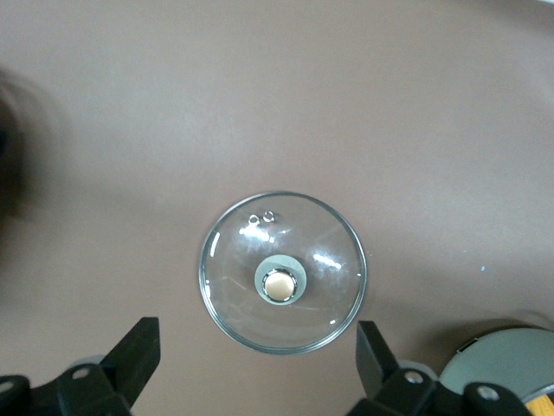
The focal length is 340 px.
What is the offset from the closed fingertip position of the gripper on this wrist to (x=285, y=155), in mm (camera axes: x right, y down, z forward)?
(18, -141, 310)

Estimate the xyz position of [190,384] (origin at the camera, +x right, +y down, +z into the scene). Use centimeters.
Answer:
(-13.6, 26.1, 50.5)

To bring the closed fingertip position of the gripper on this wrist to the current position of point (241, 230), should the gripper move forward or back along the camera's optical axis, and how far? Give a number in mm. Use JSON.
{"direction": "forward", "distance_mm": 319}

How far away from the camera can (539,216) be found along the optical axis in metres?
0.470

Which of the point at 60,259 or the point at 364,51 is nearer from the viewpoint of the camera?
the point at 364,51

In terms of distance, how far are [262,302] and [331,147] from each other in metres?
0.244

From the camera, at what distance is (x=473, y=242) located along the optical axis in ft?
1.559

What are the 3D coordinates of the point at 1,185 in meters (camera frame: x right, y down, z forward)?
(-0.410, -0.039, 0.490)

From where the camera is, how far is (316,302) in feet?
1.602

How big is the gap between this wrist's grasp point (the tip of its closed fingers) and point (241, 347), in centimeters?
36.5

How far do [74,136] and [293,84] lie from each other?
1.063 feet

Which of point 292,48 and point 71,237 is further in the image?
point 71,237

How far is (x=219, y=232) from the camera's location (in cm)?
48.5

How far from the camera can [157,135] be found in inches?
18.82

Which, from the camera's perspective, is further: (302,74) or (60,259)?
(60,259)

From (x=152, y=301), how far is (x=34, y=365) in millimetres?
215

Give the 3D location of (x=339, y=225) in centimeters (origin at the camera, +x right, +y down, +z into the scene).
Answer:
(8.6, 2.0, 47.9)

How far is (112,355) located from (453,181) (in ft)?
1.553

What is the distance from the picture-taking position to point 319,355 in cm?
49.5

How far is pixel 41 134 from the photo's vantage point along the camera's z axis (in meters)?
0.483

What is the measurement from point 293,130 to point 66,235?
36.7cm

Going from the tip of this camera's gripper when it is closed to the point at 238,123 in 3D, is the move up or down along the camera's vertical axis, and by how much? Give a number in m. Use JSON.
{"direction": "up", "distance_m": 0.187}

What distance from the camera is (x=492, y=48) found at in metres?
0.454

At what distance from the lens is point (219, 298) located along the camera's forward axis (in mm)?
492

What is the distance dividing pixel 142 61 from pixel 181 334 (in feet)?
1.314
